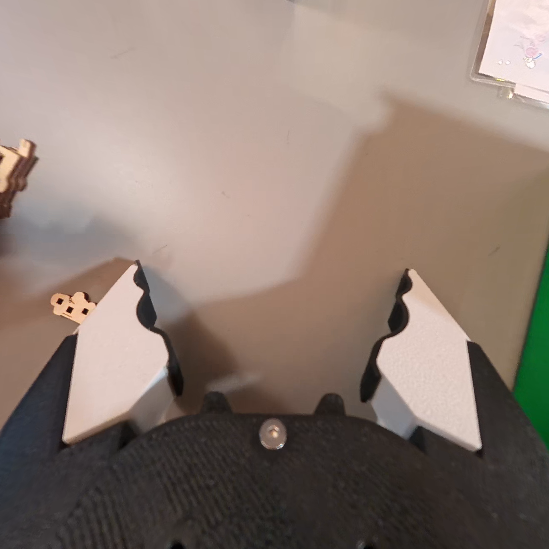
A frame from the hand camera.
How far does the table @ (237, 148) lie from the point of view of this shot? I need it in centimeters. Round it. about 16 centimeters
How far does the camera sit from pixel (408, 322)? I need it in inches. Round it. about 3 inches
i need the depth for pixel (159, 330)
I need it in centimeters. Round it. about 8 centimeters
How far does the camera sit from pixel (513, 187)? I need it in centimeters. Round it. about 15 centimeters
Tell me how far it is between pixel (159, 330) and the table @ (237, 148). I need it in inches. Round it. about 5 inches
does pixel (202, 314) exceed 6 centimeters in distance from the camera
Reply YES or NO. YES
